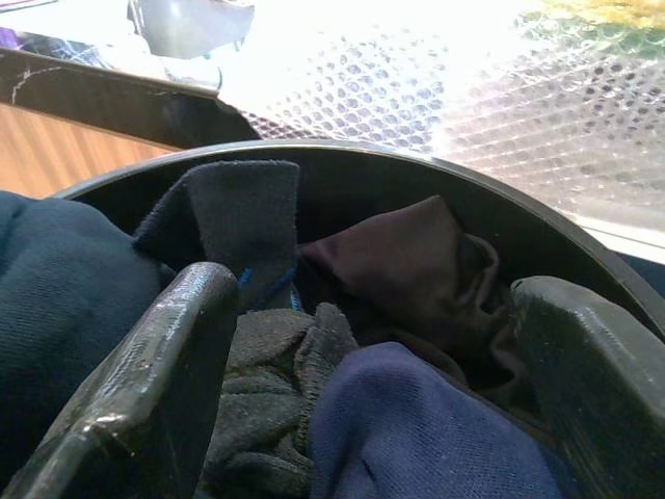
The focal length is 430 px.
How far from the camera would you say point (548,373) is? I need it in centimetres.
Answer: 8.4 centimetres
Say the depth of point (133,262). I need it in centimetres.
Answer: 14.8 centimetres
Point (547,334) or point (118,456): which one is farther away from the camera?
Answer: point (547,334)
What is the depth value of point (91,324)? I need it in centimetres.
Answer: 11.5 centimetres
Find the distance between point (104,269) and the camera. I need it in centimetres.
Answer: 13.4 centimetres
Looking at this photo, what's the depth of point (135,348)? I need it in centimetres.
Answer: 6.4 centimetres
